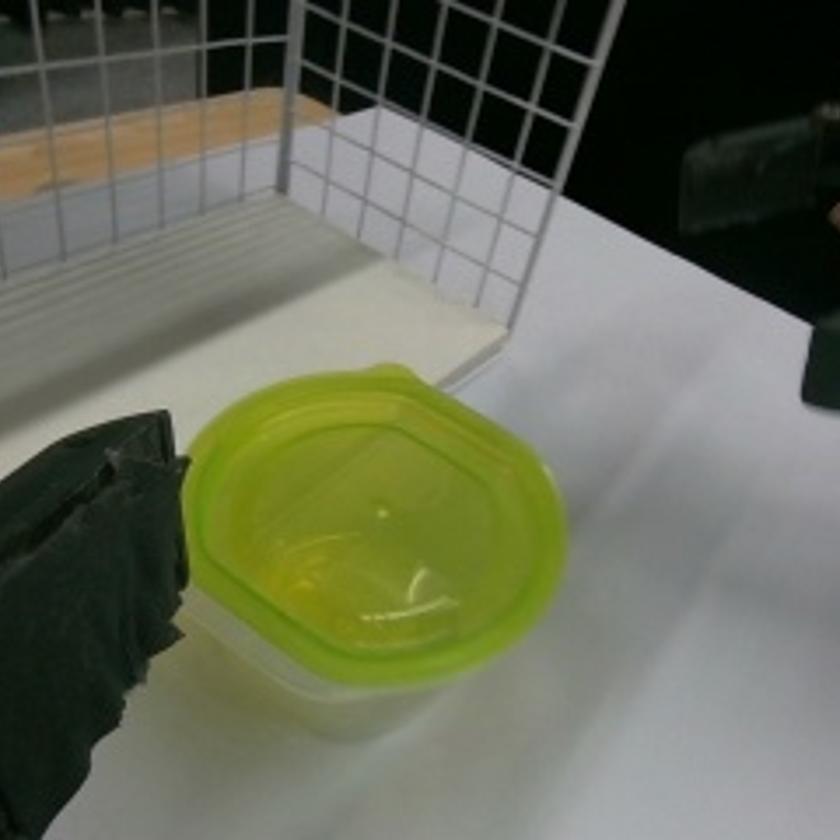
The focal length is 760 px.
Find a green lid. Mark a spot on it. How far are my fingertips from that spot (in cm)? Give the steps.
Where the fingertips would meet: pixel (537, 471), depth ≈ 11.4 cm
Green lid: pixel (376, 516), depth ≈ 21.4 cm
Ahead = object depth - fingertip depth = 21.4 - 11.4 = 10.0 cm
Right of the fingertips ≈ -3.7 cm
Down from the fingertips ≈ 1.9 cm
Total distance = √(ahead² + right² + down²) = √(10.0² + (-3.7)² + 1.9²) = 10.8 cm
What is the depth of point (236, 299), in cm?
33.3
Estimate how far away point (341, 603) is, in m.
0.19
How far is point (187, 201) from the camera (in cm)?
39.1
